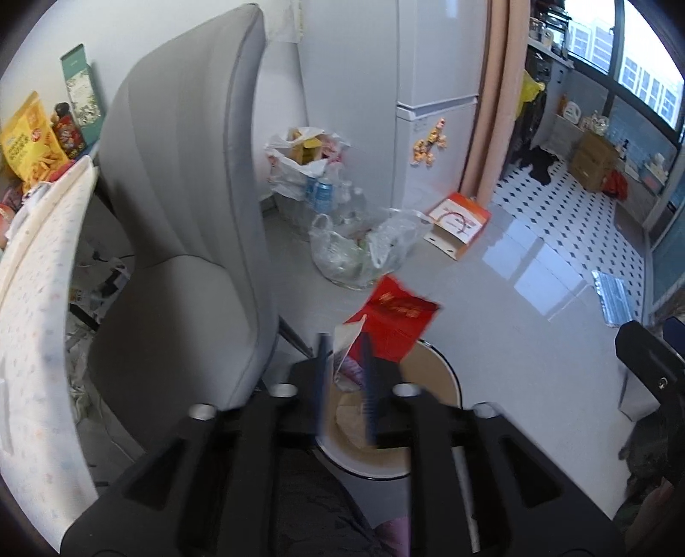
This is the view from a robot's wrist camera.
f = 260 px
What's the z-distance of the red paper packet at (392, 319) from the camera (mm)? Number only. 171
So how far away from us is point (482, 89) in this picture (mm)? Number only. 712
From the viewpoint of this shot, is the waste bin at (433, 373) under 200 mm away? Nope.
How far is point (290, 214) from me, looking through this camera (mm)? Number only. 1088
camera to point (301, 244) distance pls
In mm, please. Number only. 1101
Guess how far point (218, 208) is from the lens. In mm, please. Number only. 249
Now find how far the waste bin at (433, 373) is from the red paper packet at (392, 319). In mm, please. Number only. 319
